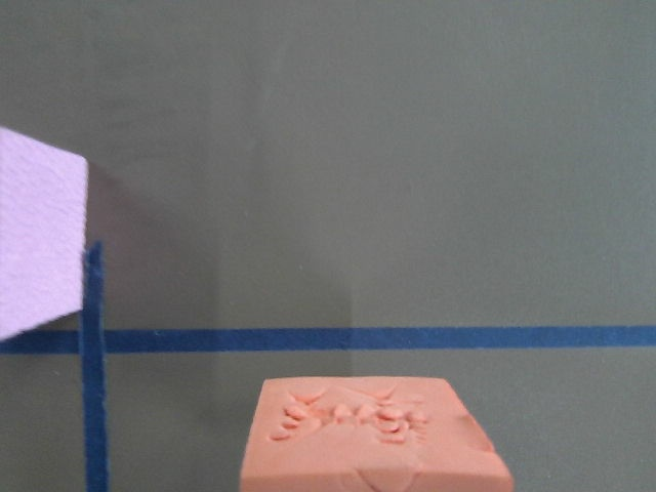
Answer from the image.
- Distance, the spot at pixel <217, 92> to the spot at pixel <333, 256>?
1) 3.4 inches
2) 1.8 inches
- 1)
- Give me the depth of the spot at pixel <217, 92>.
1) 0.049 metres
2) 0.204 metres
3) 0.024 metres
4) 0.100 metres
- 2)
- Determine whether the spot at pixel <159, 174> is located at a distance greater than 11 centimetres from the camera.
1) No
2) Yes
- 2)
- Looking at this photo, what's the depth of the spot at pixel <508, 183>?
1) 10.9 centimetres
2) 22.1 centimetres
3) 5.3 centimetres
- 2)
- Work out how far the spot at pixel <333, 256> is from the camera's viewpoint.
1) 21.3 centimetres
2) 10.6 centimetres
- 1)
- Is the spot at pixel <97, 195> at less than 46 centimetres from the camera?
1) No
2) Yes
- 2)
